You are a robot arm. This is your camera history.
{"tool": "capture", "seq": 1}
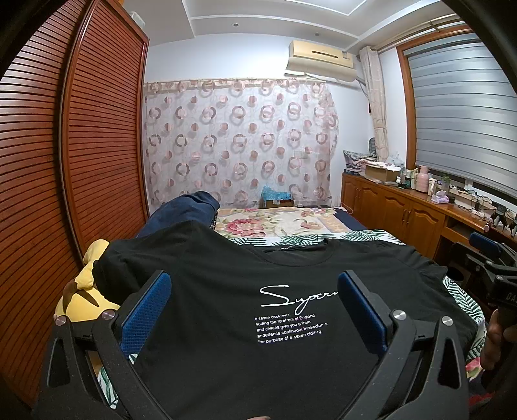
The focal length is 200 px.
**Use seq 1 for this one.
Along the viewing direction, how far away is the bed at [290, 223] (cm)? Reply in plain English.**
The estimated depth of the bed at [290, 223] from the camera is 136.5 centimetres.

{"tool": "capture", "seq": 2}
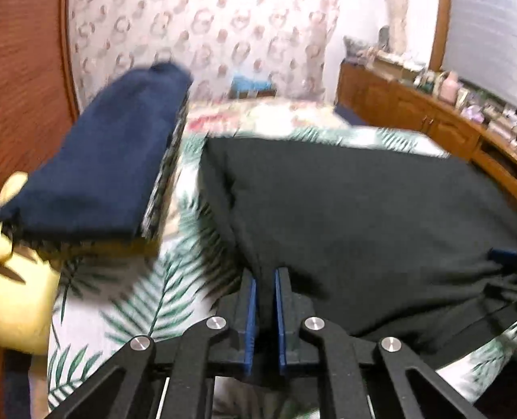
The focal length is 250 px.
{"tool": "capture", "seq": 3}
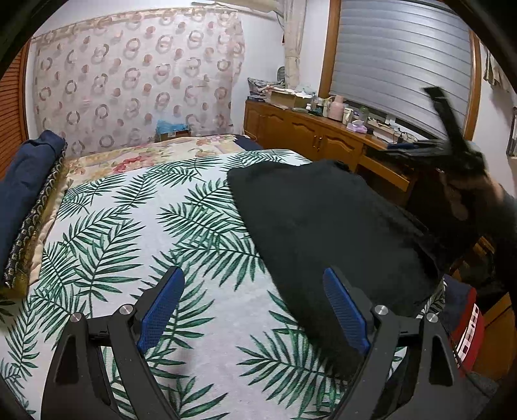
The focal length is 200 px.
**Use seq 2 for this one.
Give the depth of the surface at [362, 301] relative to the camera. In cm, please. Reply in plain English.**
Along the camera's viewing axis, the surface at [362, 301] is 17.0 centimetres out.

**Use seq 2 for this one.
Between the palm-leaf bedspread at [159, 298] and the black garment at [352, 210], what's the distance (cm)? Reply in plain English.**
The distance from the palm-leaf bedspread at [159, 298] to the black garment at [352, 210] is 20.4 centimetres.

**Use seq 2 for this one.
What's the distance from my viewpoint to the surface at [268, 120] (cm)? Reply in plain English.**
Measured from the camera, the surface at [268, 120] is 119.4 centimetres away.

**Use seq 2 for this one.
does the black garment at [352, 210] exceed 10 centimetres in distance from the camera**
Yes

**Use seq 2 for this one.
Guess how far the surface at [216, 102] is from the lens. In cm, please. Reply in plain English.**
Measured from the camera, the surface at [216, 102] is 138.3 centimetres away.

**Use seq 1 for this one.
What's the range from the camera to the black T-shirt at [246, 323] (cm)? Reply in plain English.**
The black T-shirt at [246, 323] appears at a camera distance of 25.3 centimetres.

